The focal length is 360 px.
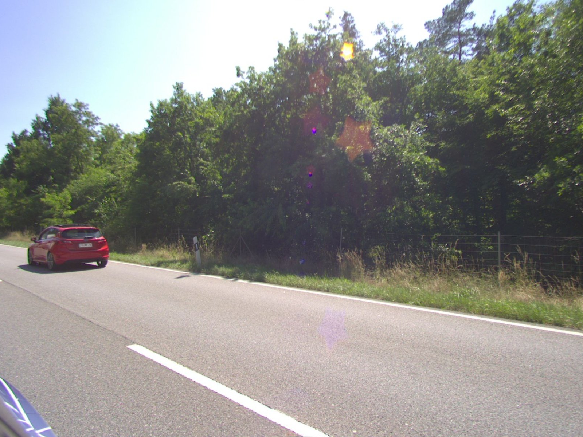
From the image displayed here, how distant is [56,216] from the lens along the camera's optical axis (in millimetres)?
41975

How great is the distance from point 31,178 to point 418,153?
6046 cm

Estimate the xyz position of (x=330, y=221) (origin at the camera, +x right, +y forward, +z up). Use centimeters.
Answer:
(142, 1306, -12)

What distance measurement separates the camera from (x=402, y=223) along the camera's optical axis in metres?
13.0

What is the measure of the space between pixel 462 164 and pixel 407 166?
2950mm

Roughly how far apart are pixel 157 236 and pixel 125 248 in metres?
13.9

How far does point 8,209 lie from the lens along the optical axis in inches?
1861

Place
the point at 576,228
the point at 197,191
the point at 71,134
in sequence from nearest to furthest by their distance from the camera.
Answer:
1. the point at 576,228
2. the point at 197,191
3. the point at 71,134

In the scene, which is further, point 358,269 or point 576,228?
point 576,228

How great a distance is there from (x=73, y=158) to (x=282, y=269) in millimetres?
57781

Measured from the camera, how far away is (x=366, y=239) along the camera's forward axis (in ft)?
44.7

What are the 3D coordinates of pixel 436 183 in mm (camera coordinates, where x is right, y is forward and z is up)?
(5725, 14172, 1349)

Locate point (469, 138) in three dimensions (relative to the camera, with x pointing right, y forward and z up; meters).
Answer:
(8.01, 16.08, 3.50)

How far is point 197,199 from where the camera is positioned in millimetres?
22667

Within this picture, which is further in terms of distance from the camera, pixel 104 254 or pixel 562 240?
pixel 562 240

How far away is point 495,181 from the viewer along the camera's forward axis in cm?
1318

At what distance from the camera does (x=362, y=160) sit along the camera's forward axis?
12.6 meters

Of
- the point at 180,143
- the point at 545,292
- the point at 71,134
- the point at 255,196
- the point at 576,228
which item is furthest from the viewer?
the point at 71,134

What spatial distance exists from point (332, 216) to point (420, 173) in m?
4.38

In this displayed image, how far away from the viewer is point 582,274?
1035cm

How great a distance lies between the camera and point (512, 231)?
560 inches

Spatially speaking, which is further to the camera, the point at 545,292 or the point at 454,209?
the point at 454,209

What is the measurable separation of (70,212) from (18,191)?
31.9 ft
